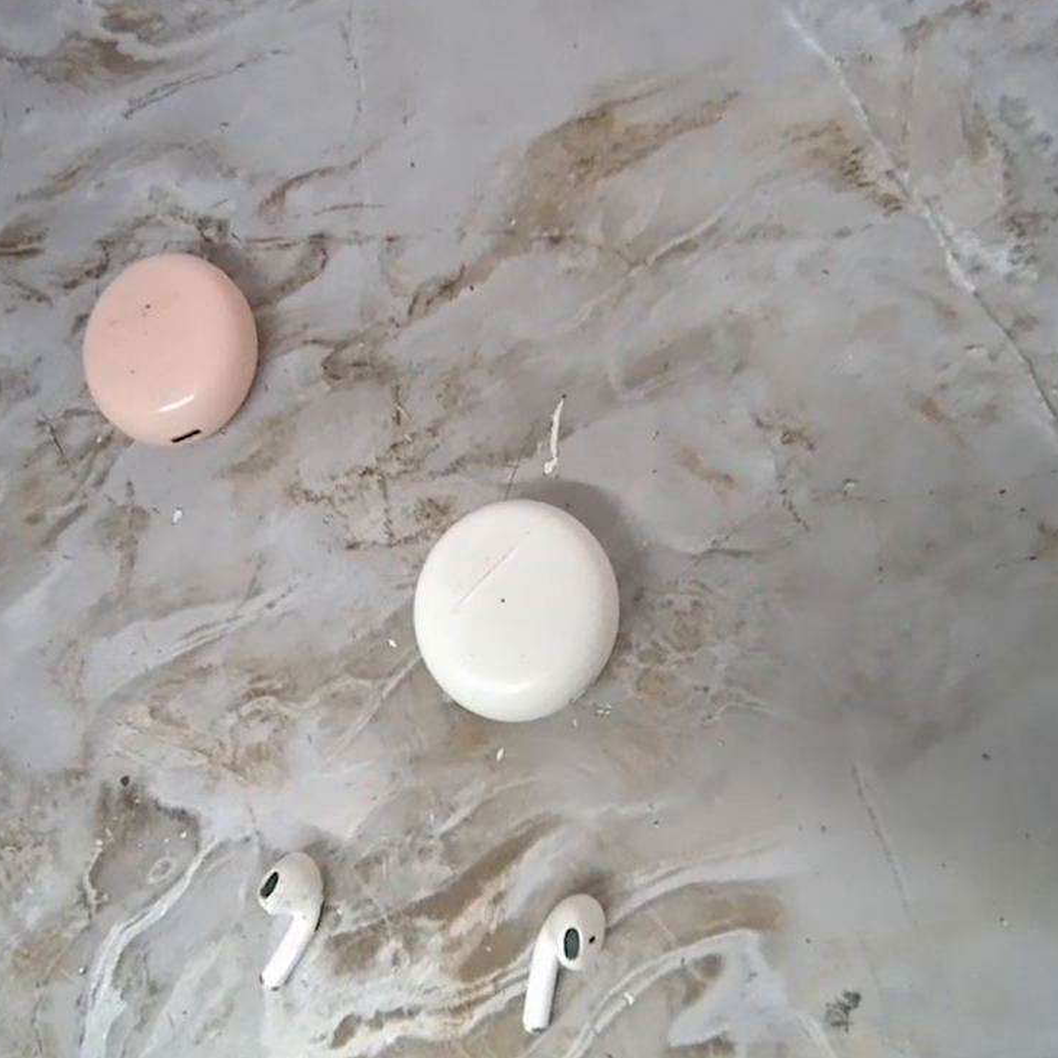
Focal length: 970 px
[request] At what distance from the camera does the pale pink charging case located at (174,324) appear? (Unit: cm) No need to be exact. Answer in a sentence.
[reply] The distance from the camera to the pale pink charging case located at (174,324) is 26 centimetres.
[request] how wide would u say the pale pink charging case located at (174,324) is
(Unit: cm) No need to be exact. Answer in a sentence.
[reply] Side to side, the width of the pale pink charging case located at (174,324) is about 5 centimetres.
